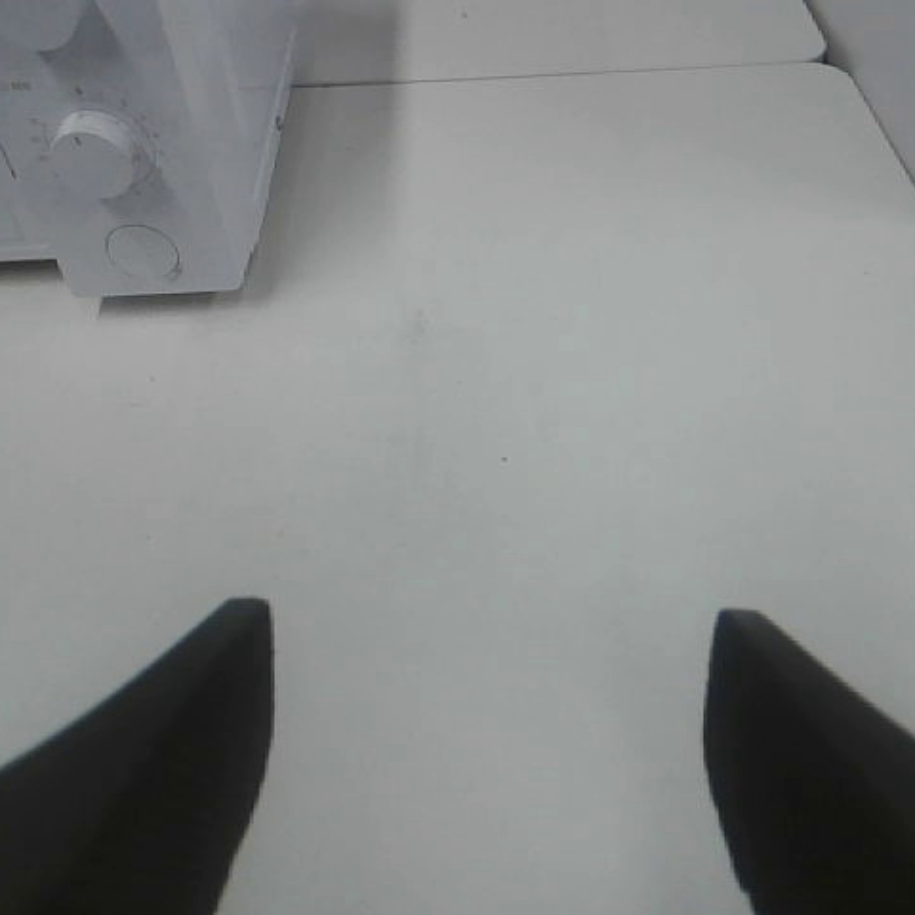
Is the round button near column 98, row 153 sitting left or right of the fingertips?
=> left
In the gripper frame, how far must I translate up or down so I'm aligned with the round button near column 98, row 153? Roughly is fine.
=> up 3 cm
What depth would a depth sensor at the camera report for the round button near column 98, row 153? Roughly is fine.
=> approx. 43 cm
